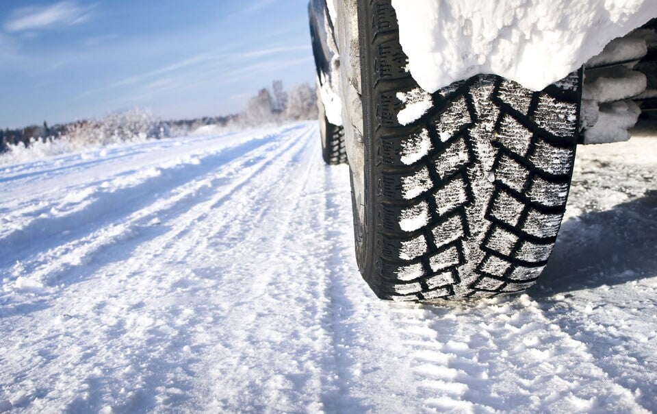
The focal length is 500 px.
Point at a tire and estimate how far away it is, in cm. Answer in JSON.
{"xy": [330, 138], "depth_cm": 253.7}
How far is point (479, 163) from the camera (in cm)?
71.7
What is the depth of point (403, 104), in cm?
70.5
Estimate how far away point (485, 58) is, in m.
0.670
